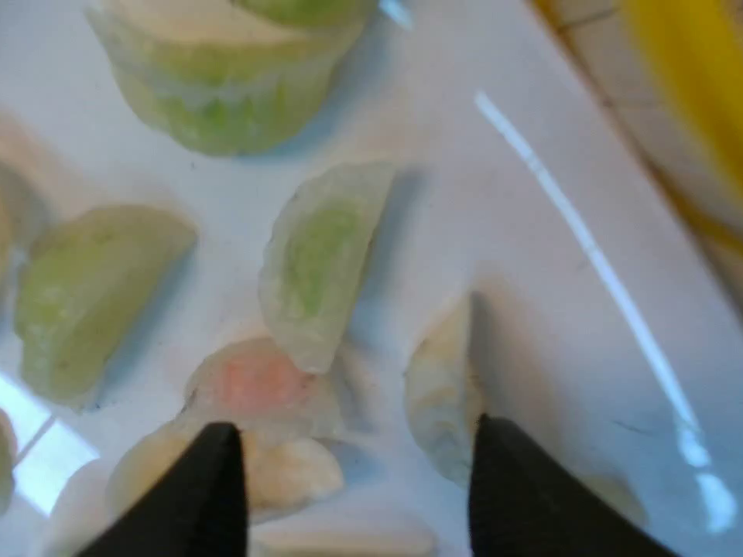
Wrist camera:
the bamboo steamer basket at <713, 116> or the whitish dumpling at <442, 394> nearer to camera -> bamboo steamer basket
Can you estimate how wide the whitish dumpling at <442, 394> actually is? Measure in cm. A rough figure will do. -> 2
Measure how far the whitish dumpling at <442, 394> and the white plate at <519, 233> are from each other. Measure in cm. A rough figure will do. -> 5
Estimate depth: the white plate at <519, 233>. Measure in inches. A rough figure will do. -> 7
